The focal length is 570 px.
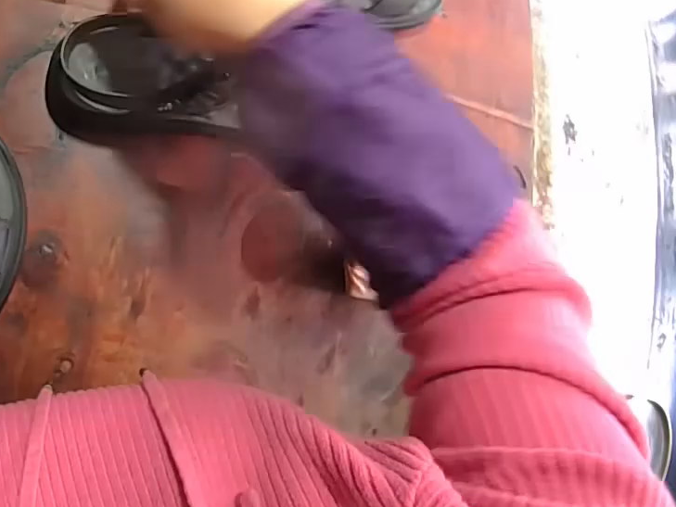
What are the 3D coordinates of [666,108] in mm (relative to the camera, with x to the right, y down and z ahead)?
(507, -203, 741)

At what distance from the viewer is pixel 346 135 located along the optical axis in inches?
10.55

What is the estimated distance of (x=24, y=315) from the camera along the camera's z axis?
0.364m

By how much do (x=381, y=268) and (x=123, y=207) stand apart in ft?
0.695

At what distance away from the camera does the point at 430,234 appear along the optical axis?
286 mm

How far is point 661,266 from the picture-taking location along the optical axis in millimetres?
707

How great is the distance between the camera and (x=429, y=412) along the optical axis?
10.89 inches

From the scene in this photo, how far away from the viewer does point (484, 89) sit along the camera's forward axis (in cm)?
53.6

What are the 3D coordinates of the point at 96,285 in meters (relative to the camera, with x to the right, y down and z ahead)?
(-0.175, 0.025, 0.391)

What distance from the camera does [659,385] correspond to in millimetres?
686

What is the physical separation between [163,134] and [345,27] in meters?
0.192

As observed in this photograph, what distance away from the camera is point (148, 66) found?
384mm

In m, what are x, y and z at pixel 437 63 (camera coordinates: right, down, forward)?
(0.099, -0.176, 0.513)

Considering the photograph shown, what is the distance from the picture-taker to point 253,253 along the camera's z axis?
0.443 m
